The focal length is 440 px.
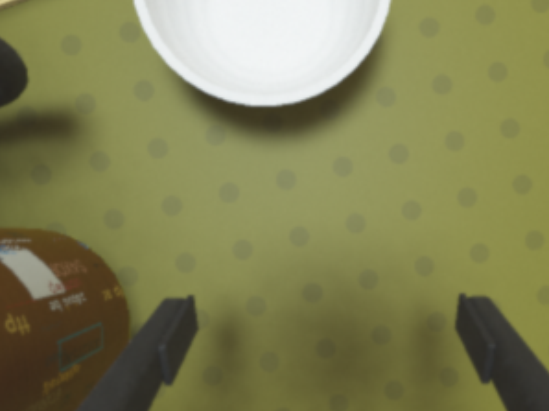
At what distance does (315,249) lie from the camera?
0.170m

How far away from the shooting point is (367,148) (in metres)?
0.170

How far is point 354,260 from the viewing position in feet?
0.552

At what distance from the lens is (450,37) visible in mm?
170

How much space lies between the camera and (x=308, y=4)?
172 millimetres

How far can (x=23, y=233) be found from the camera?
0.153 metres

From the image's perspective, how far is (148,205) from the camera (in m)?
0.177
